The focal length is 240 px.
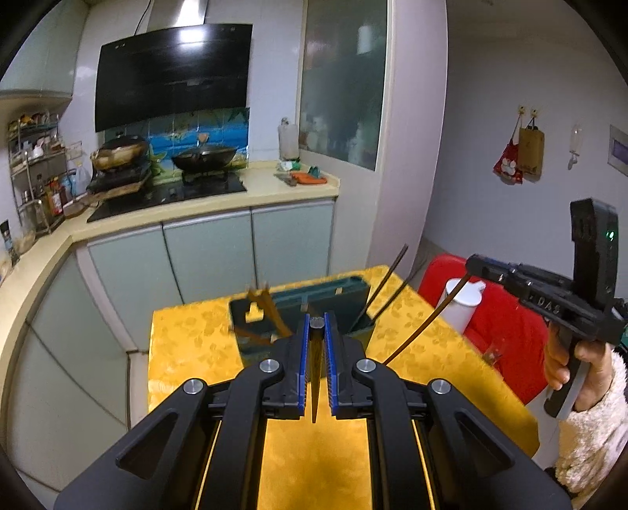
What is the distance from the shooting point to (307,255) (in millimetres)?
1177

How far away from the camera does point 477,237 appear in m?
1.76

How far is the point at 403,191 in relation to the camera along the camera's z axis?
0.87 m

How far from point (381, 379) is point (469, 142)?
2262 millimetres

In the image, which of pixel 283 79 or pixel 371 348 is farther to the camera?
pixel 283 79

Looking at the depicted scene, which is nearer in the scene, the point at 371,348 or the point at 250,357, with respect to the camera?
the point at 250,357

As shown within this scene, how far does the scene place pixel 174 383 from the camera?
0.34 metres

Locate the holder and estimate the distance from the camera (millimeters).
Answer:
(353, 290), 358 millimeters

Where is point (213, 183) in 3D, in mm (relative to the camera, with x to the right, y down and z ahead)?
(-476, -370, 1048)

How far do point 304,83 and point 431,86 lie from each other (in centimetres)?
79.4

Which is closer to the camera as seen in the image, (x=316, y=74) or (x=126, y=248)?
(x=126, y=248)

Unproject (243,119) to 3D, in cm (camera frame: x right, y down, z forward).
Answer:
(-40.4, -81.7, 118.1)

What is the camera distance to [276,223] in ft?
3.32

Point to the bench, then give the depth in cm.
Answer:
(188, 345), 42.5 cm

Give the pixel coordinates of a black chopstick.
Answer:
(314, 387)

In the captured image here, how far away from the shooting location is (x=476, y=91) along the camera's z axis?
4.263ft

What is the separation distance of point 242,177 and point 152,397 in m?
1.08

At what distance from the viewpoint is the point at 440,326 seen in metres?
0.51

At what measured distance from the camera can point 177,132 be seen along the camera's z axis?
1053 mm

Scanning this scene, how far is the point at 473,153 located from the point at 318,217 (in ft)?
5.23
